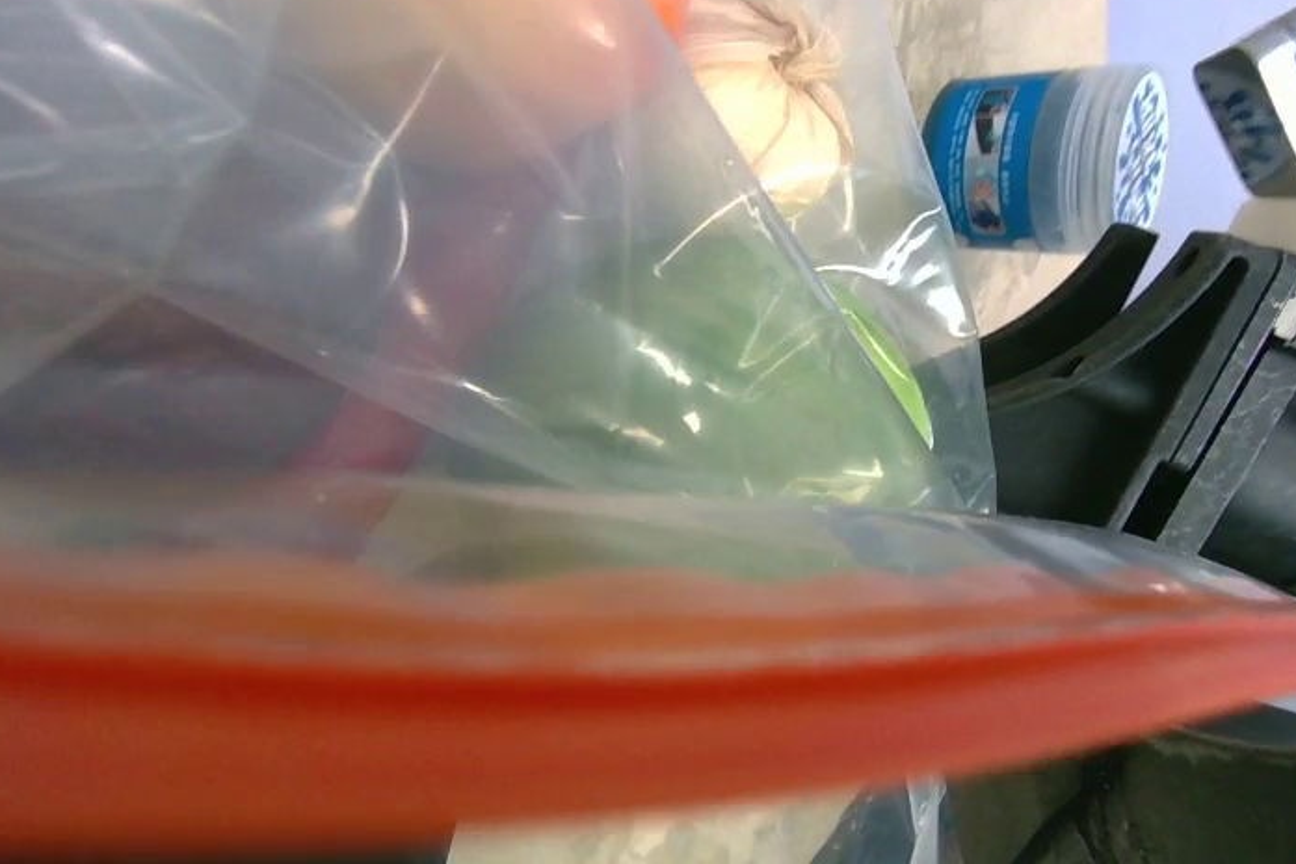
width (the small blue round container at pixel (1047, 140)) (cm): 8.1
